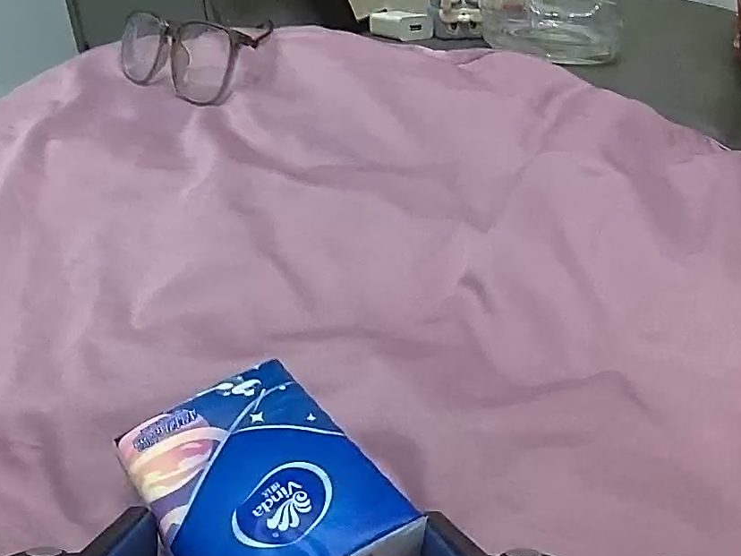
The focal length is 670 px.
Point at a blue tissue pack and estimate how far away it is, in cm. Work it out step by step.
Position in the image: (283, 528)
Edge pixels: (168, 555), (364, 454)
Size in the image = √((364 - 168)² + (555 - 454)²) = 220 px
Real size ≈ 5.1 cm
Depth = focal length · real size / size in the image = 670 · 5.1 / 220 = 15.5 cm
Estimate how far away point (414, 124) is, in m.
0.306
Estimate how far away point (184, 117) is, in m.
0.345
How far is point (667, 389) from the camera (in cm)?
17.8
